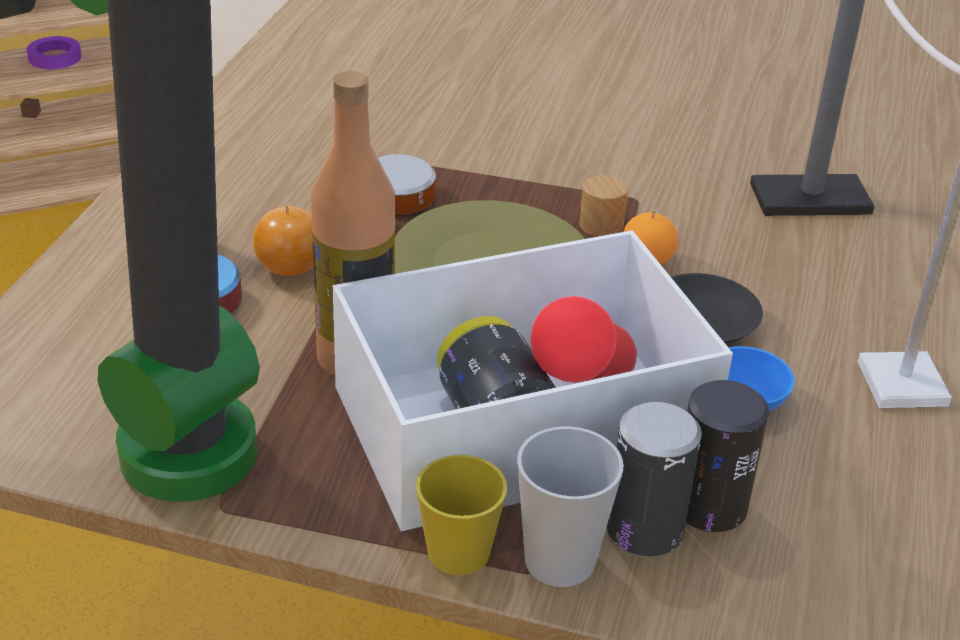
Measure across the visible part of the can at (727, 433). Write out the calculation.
True span ≈ 13.2 cm
Opposite edges: (726, 530), (728, 380)
Apparent span = √((728 - 726)² + (530 - 380)²) = 150 px
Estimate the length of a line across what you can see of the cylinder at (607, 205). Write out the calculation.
True span ≈ 4.8 cm
Opposite edges: (581, 203), (625, 208)
Apparent span = √((625 - 581)² + (208 - 203)²) = 44 px
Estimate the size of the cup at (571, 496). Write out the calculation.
True span ≈ 12.9 cm
Opposite edges: (567, 427), (578, 583)
Apparent span = √((578 - 567)² + (583 - 427)²) = 156 px
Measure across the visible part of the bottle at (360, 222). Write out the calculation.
True span ≈ 7.3 cm
Opposite edges: (312, 222), (394, 222)
Apparent span = 394 - 312 = 82 px
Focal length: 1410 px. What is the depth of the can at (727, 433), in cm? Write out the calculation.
Distance from the camera = focal length × true span / apparent span = 1410 × 13.2 / 150 = 124.1 cm
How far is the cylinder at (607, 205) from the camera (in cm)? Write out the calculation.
Distance from the camera = focal length × true span / apparent span = 1410 × 4.8 / 44 = 153.8 cm
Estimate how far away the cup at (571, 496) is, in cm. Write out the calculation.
Distance from the camera = focal length × true span / apparent span = 1410 × 12.9 / 156 = 116.6 cm
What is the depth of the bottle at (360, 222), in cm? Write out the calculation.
Distance from the camera = focal length × true span / apparent span = 1410 × 7.3 / 82 = 125.5 cm
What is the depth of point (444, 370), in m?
1.280
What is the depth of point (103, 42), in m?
3.210
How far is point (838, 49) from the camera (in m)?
1.521
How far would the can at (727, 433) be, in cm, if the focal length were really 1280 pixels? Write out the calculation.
Distance from the camera = focal length × true span / apparent span = 1280 × 13.2 / 150 = 112.6 cm
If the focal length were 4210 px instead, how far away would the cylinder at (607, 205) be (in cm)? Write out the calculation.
Distance from the camera = focal length × true span / apparent span = 4210 × 4.8 / 44 = 459.3 cm
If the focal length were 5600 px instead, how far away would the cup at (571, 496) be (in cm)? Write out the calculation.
Distance from the camera = focal length × true span / apparent span = 5600 × 12.9 / 156 = 463.1 cm
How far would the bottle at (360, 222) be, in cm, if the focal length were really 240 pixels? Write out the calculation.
Distance from the camera = focal length × true span / apparent span = 240 × 7.3 / 82 = 21.4 cm
